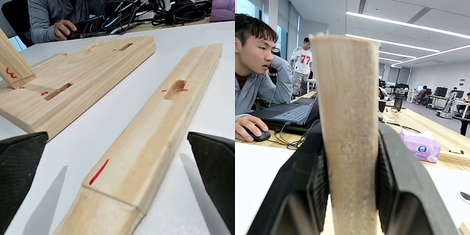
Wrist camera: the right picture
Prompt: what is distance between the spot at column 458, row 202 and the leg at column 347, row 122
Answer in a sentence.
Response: The distance of the spot at column 458, row 202 from the leg at column 347, row 122 is about 14.3 in.

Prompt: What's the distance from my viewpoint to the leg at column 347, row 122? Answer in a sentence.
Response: Along the camera's viewing axis, the leg at column 347, row 122 is 2.3 in out.

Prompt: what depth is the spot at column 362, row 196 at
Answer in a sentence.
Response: The image puts the spot at column 362, row 196 at a depth of 2.6 in.

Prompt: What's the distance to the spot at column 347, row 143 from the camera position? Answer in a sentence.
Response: Relative to the camera, the spot at column 347, row 143 sits at a depth of 2.4 in.

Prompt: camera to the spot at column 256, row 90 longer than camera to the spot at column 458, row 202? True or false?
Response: true

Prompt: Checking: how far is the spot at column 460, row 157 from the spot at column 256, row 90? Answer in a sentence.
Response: The spot at column 256, row 90 lies at a distance from the spot at column 460, row 157 of about 38.8 in.

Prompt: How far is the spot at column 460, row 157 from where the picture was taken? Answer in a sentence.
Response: The range from the camera to the spot at column 460, row 157 is 18.7 in.

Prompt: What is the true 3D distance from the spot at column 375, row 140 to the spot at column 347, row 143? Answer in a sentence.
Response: The real-world distance between the spot at column 375, row 140 and the spot at column 347, row 143 is approximately 0.5 in.

